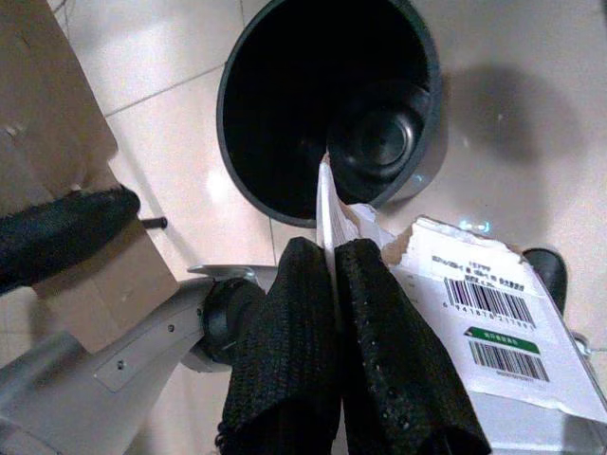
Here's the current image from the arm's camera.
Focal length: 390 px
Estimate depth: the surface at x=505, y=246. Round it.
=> That's 7in.
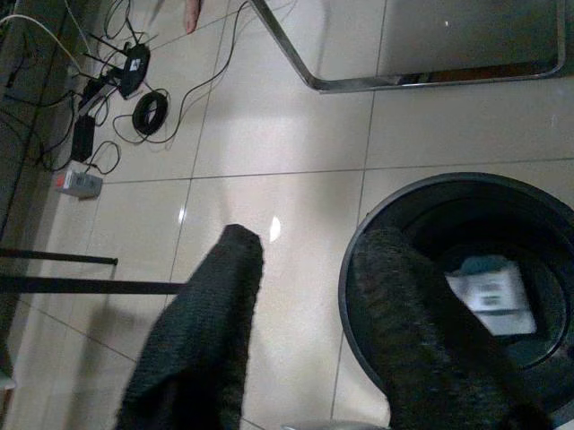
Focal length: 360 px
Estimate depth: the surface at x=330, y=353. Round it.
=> That's 27in.
